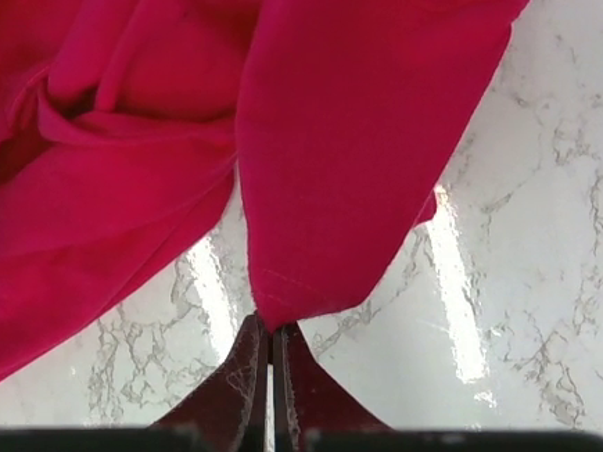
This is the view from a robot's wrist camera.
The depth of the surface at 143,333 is 319 millimeters.
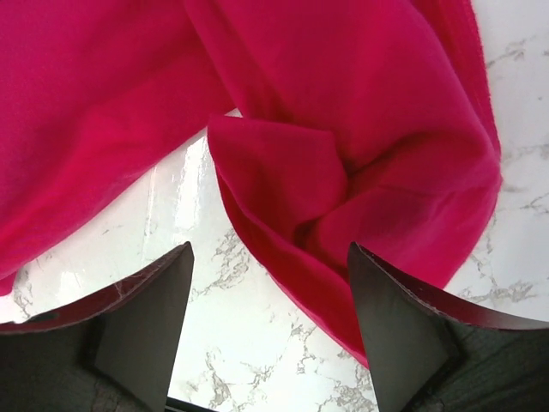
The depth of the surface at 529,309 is 199 millimeters.
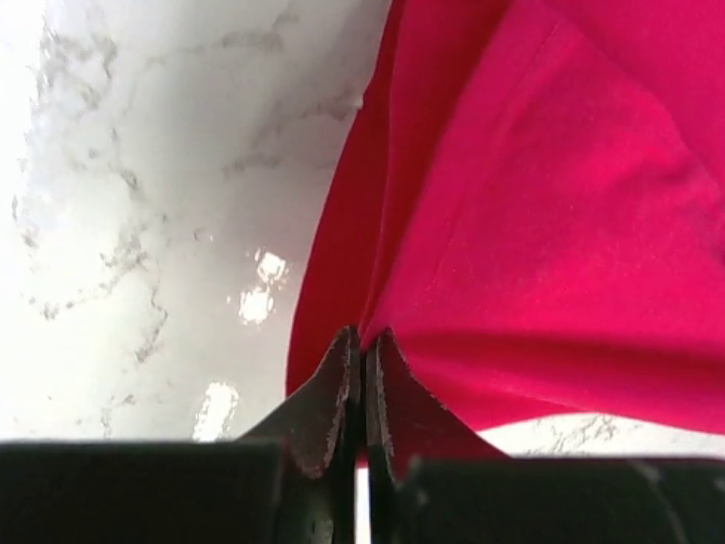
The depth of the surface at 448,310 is 236 millimeters.
